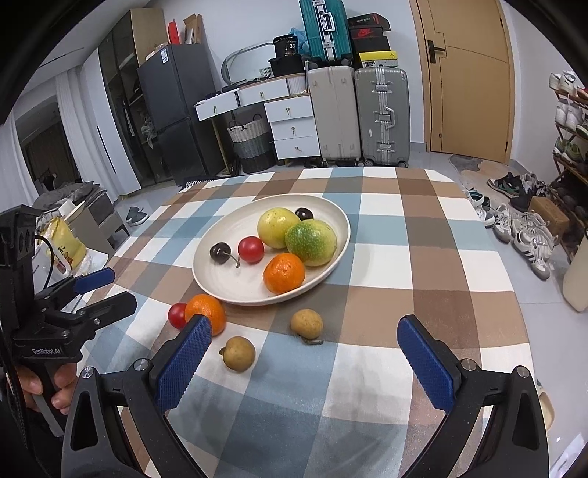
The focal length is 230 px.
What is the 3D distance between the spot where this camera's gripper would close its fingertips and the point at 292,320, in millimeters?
68

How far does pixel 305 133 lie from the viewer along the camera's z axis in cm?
159.8

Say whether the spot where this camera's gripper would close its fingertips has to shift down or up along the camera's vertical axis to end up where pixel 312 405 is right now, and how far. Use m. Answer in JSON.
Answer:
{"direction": "down", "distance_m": 0.083}

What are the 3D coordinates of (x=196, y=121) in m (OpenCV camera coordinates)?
(-1.012, -1.240, 1.658)

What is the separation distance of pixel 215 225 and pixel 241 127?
69.31 inches

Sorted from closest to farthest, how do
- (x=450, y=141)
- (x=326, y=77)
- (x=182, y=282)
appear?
(x=182, y=282), (x=326, y=77), (x=450, y=141)

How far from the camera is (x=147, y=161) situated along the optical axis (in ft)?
7.28

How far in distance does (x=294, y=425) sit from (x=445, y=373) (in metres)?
0.13

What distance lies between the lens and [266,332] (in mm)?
210

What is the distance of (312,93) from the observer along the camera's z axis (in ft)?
4.38

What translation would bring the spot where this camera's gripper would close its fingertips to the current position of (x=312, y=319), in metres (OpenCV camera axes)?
(0.005, 0.018, 0.056)

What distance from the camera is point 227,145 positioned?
6.437 feet

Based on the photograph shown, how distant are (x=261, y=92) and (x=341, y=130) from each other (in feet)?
2.30

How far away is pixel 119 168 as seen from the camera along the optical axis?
7.515ft

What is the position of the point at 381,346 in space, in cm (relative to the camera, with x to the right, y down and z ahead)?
(6.7, 8.0, 17.8)

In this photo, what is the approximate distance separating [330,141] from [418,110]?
0.96 m

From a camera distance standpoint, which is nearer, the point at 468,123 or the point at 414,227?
the point at 414,227

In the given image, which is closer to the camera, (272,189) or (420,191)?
(420,191)

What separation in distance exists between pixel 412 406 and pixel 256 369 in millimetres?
137

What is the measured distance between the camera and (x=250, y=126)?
1.68 metres

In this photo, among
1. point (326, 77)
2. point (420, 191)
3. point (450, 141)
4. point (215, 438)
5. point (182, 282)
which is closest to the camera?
point (215, 438)

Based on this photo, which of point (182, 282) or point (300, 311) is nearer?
point (300, 311)

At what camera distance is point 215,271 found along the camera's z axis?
27.9 centimetres

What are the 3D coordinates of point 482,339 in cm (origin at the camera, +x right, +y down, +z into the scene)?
(16.7, 8.0, 15.2)

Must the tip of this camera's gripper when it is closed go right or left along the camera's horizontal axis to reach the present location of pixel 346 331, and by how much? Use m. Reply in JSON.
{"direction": "right", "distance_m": 0.037}

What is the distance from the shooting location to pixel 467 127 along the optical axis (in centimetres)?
151.3

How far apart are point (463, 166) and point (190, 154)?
2.58 metres
